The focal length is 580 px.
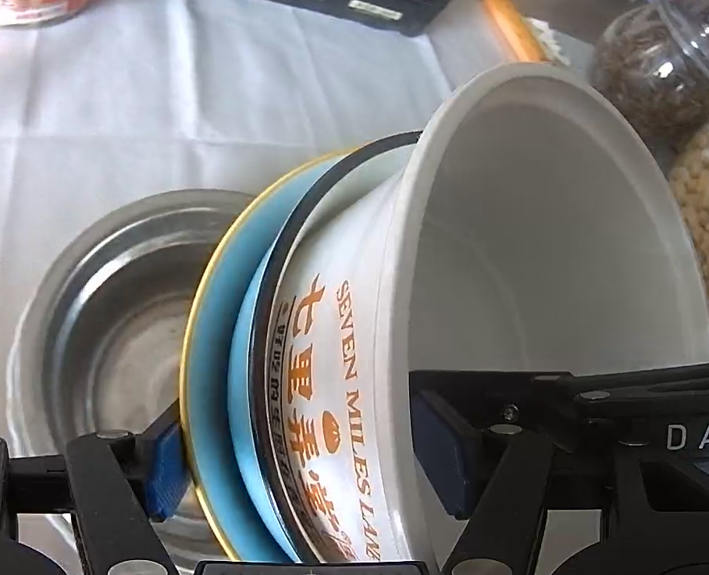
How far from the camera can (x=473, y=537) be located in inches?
2.76

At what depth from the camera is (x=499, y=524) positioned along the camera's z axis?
7.3 centimetres

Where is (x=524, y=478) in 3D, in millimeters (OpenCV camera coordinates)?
(27, 30, 85)

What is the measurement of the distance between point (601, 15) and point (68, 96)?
88.06 inches

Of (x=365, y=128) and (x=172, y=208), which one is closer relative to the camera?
(x=172, y=208)

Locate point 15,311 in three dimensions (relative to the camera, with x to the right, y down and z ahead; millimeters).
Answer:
(-166, 13, 252)

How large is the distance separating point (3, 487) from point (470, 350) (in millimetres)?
146

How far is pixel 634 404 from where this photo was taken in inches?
4.73

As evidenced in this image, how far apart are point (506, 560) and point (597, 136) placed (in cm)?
12.8

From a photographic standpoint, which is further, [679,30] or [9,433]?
[679,30]

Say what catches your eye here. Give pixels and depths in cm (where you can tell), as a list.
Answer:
- blue plate (222, 341)
- steel bowl (120, 326): 24.8 cm
- white paper bowl (541, 248): 18.2 cm

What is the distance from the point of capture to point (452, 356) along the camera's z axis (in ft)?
0.601

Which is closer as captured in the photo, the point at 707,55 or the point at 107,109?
the point at 107,109

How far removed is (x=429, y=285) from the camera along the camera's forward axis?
178 mm

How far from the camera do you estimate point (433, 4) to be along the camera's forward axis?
45.4 cm

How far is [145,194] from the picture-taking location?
31.3cm

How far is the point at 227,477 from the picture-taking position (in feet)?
0.373

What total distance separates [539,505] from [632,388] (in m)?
0.066
